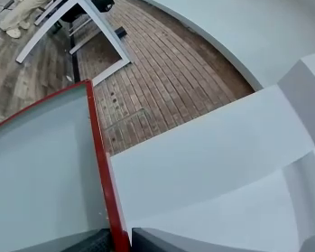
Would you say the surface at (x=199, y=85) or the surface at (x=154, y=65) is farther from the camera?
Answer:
the surface at (x=154, y=65)
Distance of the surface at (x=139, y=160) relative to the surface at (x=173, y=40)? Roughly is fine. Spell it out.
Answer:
one hundred twenty-six centimetres
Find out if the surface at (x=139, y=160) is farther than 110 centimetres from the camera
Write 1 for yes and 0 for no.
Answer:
0
